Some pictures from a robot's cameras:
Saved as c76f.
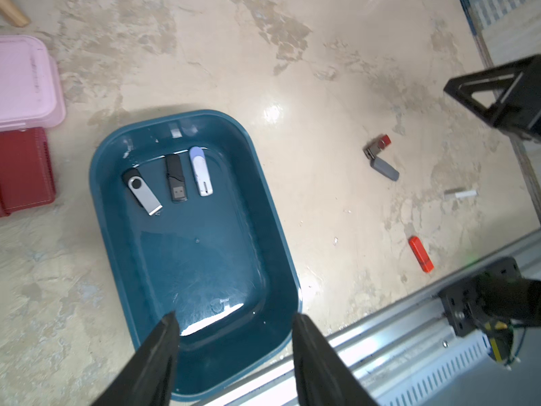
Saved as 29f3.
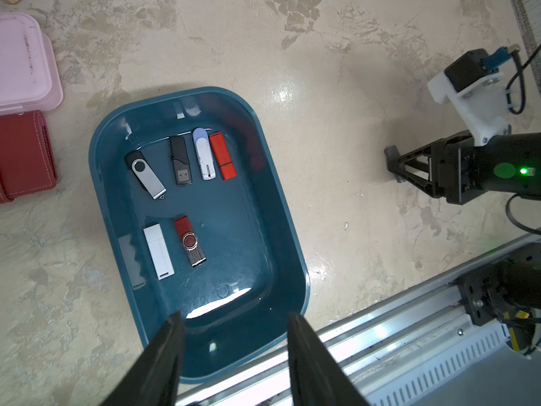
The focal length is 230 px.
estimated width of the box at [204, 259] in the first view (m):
0.165
